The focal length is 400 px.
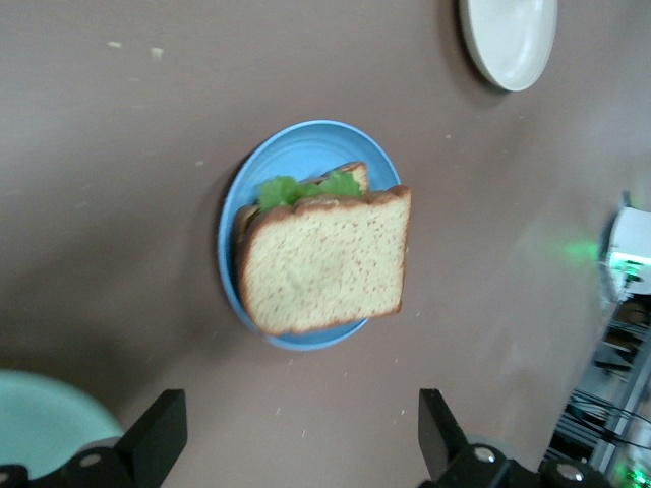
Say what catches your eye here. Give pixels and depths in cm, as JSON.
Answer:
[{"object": "sandwich", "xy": [326, 259], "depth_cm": 30.8}]

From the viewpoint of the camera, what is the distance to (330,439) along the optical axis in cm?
41.7

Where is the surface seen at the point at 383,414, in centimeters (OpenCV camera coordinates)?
(6.6, 19.7, 46.6)

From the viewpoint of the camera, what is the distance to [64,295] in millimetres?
252

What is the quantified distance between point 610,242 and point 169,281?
3.019ft

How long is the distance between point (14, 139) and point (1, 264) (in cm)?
7.4

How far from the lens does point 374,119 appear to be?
39.4 centimetres

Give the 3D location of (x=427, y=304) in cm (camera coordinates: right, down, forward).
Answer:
(12.3, 7.0, 48.8)

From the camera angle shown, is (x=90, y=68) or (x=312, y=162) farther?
(x=312, y=162)

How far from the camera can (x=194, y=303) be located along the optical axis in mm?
307

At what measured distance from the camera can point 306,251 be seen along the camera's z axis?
0.298 meters

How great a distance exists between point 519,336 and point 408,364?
28.4 cm

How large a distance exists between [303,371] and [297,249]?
0.148 m

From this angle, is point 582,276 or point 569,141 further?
point 582,276

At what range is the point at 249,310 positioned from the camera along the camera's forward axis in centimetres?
29.4

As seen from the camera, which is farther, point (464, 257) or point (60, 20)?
point (464, 257)

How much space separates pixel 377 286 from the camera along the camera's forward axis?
34.0 cm

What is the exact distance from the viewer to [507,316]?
0.621 metres
